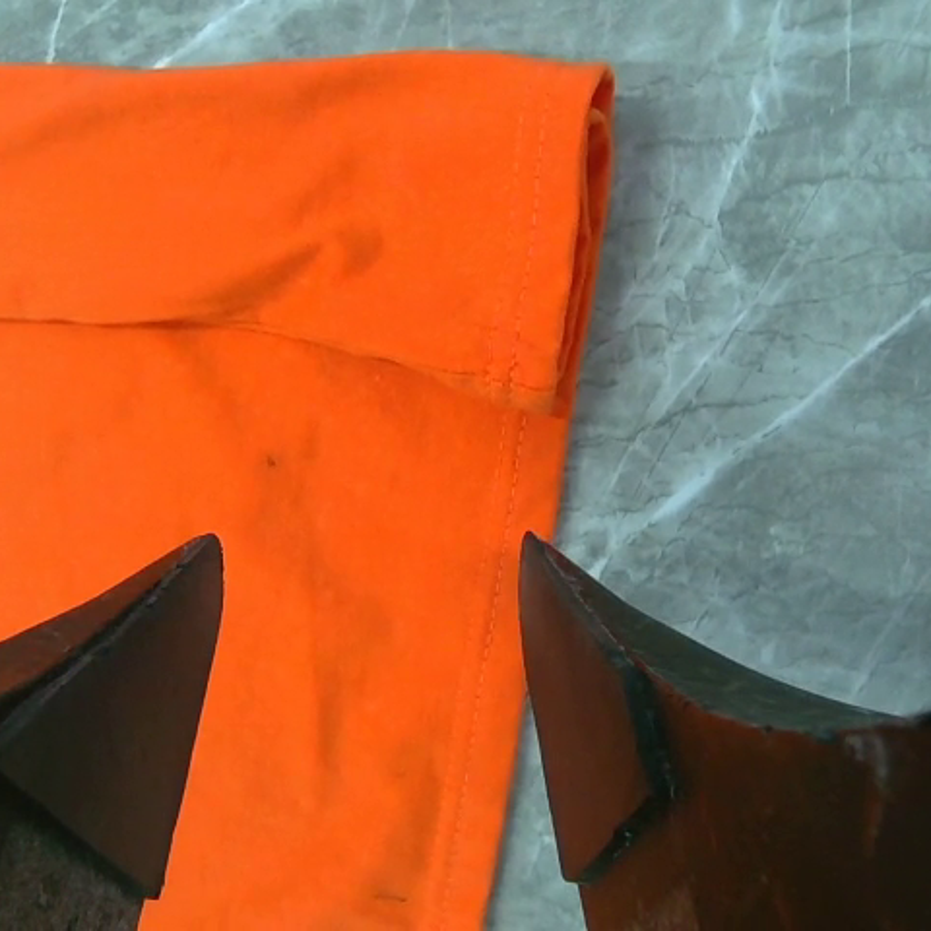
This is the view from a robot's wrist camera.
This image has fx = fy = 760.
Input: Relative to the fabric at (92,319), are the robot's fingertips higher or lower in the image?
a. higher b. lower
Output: b.
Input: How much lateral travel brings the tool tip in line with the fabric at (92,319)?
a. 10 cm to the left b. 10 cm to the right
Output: a.
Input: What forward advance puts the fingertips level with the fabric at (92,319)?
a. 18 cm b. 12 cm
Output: b.
